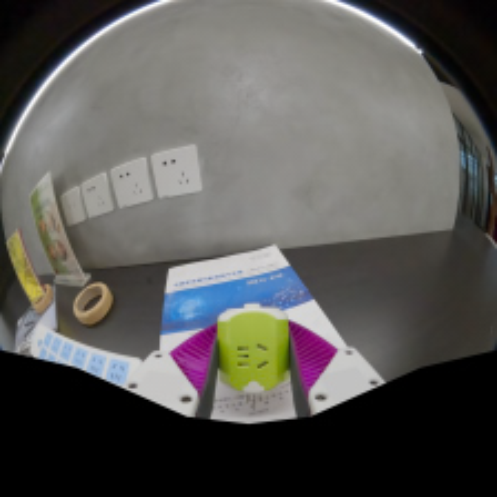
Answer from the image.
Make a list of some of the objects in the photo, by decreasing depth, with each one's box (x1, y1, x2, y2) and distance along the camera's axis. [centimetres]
1. white wall socket: [111, 158, 153, 209]; 31.4 cm
2. white wall socket: [151, 144, 202, 197]; 31.3 cm
3. white wall socket: [82, 173, 113, 217]; 31.2 cm
4. blue and white book: [160, 246, 346, 422]; 28.4 cm

